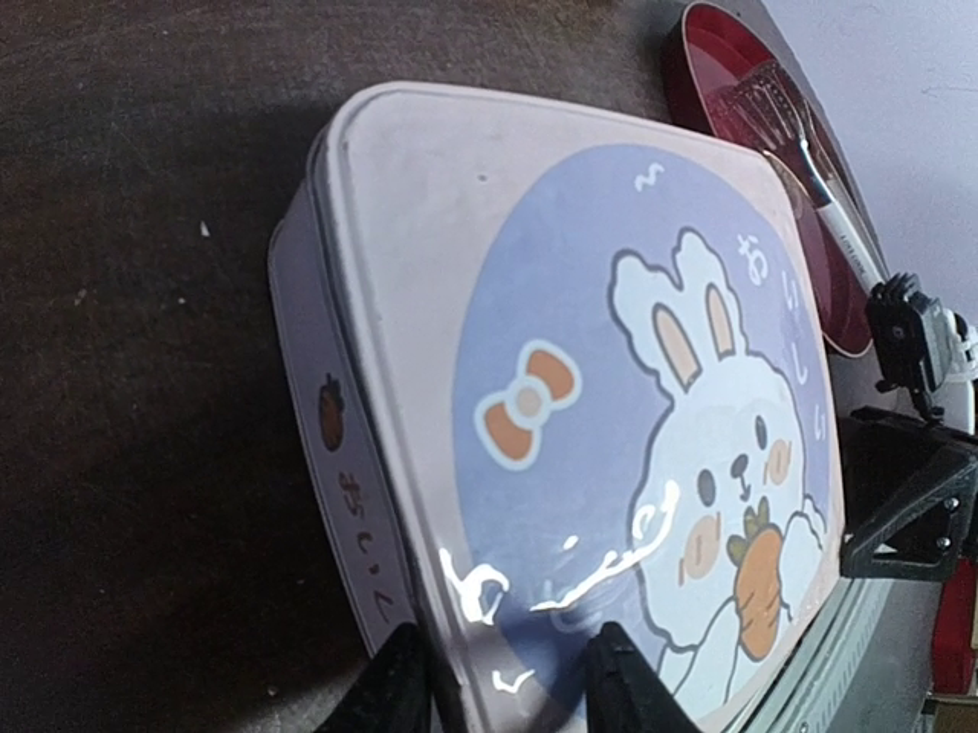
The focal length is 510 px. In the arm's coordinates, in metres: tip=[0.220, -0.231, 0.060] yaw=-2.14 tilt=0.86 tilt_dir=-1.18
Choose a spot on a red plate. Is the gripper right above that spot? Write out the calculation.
Red plate: at (711, 49)
Where the gripper would land: (507, 648)
Gap right in the picture ≈ 0.230 m
Gap up in the picture ≈ 0.377 m
Picture right, in the arm's axes = (cos(yaw), sin(yaw)) = (cos(-2.14), sin(-2.14)) = (-0.539, -0.842)
Picture up, in the arm's axes = (-sin(yaw), cos(yaw)) = (0.842, -0.539)
Move = gap right × picture right + gap up × picture up = 0.230 × (-0.539, -0.842) + 0.377 × (0.842, -0.539) = (0.193, -0.397) m
Goal = tip + move = (0.220, -0.231) + (0.193, -0.397) = (0.413, -0.628) m
Length of the move = √(0.193² + (-0.397)²) = 0.441 m
Lined up (within 0.02 m)? 0.441 ≥ 0.02, so no
